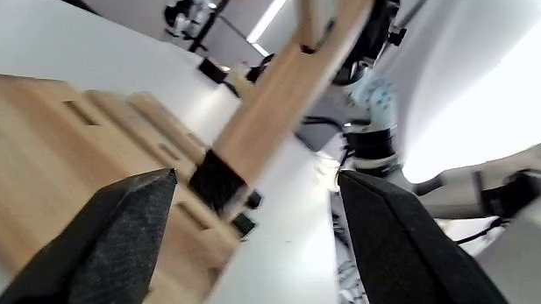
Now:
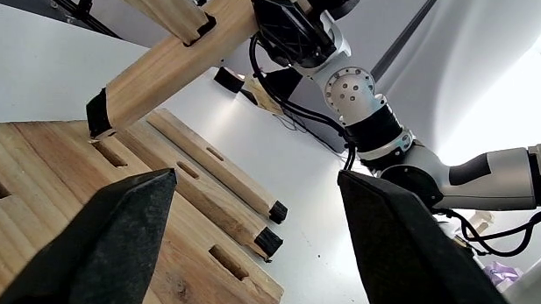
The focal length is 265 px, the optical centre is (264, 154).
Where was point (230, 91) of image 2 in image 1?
[213, 81]
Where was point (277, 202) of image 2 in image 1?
[254, 190]
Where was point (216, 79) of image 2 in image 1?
[200, 68]
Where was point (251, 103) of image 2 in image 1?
[233, 96]
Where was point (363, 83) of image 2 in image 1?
moved
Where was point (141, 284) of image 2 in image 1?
on the gripper
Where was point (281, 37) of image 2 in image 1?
moved
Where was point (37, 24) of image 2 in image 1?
out of view
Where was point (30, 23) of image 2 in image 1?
out of view
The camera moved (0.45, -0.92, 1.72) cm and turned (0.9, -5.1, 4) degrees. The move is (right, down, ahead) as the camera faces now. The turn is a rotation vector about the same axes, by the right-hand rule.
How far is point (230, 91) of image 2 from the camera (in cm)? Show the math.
In image 1: (213, 81)
Lens distortion: small
With the camera's turn undone = (213, 81) rotated by (-0.9, 5.1, -4) degrees = (233, 89)
Shift in x = 233 - 230 = 3 px, too small to triangulate
Estimated depth ≈ 89.2 cm
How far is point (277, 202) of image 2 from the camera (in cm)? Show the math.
In image 1: (254, 190)
Lens distortion: small
With the camera's turn undone = (254, 190) rotated by (-0.9, 5.1, -4) degrees = (280, 194)
Shift in y = 194 - 202 = -8 px, too small to triangulate
Estimated depth ≈ 37.8 cm
